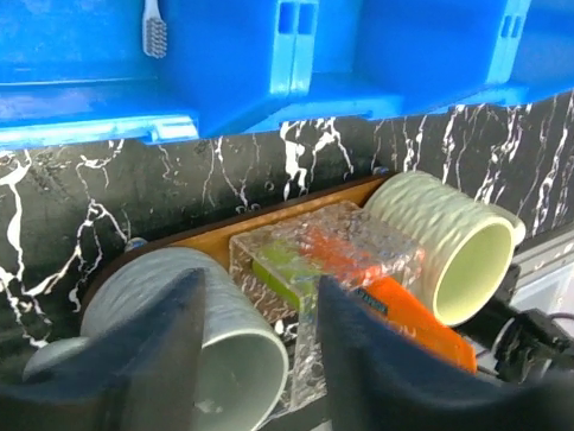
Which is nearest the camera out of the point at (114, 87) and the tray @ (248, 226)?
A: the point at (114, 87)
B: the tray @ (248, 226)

A

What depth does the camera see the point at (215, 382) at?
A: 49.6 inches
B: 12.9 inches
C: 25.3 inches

B

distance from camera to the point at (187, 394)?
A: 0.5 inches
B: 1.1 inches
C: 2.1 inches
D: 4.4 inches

D

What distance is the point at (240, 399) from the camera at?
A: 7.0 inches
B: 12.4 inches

B

